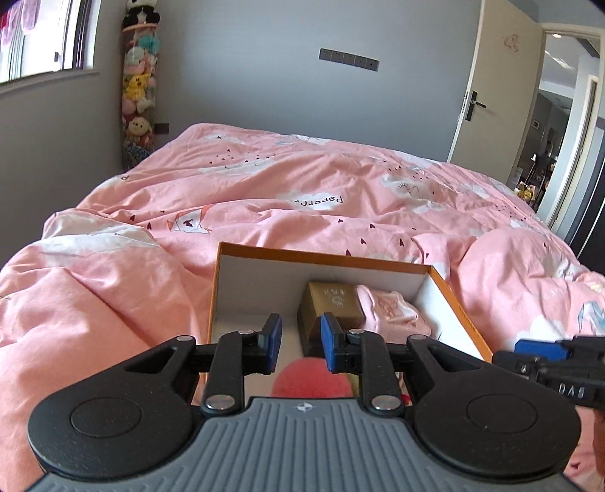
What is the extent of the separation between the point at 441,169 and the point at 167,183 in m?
1.176

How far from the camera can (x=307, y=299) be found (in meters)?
0.341

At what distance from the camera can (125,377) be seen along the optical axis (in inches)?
2.38

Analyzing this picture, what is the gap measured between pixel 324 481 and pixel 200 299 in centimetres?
35.3

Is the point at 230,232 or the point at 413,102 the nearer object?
the point at 230,232

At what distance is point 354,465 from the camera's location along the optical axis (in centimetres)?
4.0

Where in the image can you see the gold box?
(333,306)

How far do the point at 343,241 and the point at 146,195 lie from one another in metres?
0.452

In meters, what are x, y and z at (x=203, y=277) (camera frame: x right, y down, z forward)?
(-0.151, 0.037, 0.407)

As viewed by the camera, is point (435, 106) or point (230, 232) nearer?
point (230, 232)

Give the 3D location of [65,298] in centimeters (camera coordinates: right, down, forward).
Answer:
(-24.4, 4.7, 20.9)

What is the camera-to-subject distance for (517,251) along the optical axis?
45.4 centimetres

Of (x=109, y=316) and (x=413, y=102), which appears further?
(x=413, y=102)

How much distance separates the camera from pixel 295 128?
1937 mm

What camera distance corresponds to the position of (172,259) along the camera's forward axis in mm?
356

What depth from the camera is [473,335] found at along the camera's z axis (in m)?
0.283

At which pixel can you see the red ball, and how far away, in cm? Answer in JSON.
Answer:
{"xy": [311, 378], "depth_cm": 25.8}

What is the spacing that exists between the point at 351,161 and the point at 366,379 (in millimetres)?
804

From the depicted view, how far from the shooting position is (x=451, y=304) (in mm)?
330
